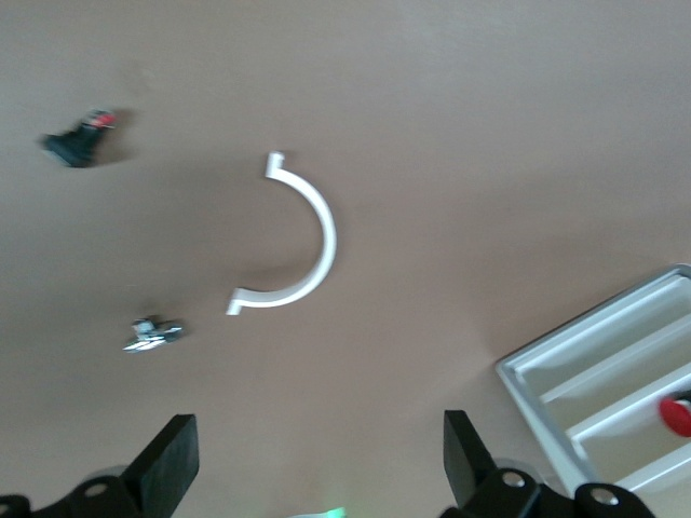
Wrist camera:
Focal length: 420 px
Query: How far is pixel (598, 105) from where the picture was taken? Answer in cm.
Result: Close to 46.2 centimetres.
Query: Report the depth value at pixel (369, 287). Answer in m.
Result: Pixel (369, 287) sits about 0.515 metres away.
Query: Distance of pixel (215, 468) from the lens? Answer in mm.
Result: The camera is 593 millimetres from pixel (215, 468).
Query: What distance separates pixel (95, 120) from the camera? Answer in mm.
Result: Roughly 395 millimetres from the viewpoint.
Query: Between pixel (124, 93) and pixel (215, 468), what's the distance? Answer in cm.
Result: It comes to 49.7 centimetres.
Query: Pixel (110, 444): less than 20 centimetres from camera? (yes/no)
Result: no
